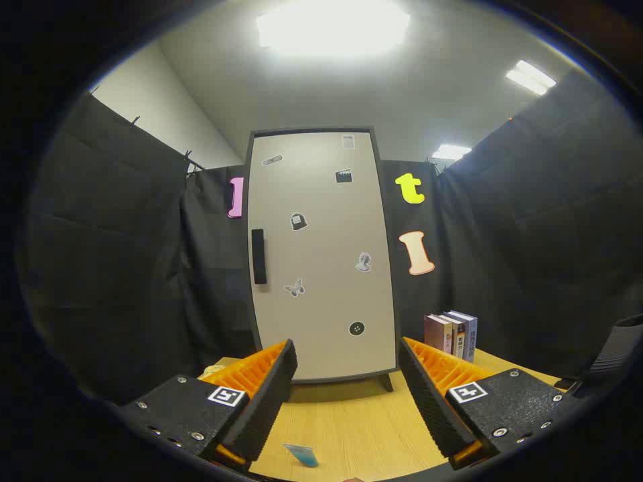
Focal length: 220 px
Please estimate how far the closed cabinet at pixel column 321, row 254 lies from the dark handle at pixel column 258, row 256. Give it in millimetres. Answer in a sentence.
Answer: The segment joining the closed cabinet at pixel column 321, row 254 and the dark handle at pixel column 258, row 256 has a length of 143 mm.
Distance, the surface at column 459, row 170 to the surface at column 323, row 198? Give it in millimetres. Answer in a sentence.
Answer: The surface at column 323, row 198 lies at a distance from the surface at column 459, row 170 of about 1015 mm.
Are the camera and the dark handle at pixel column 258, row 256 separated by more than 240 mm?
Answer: yep
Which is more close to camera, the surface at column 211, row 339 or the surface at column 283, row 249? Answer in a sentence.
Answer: The surface at column 211, row 339 and the surface at column 283, row 249 differ in depth, and the closer of them is the surface at column 283, row 249.
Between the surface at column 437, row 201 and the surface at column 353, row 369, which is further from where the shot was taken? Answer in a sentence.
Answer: Of the surface at column 353, row 369 and the surface at column 437, row 201, the one with the larger depth is the surface at column 437, row 201.
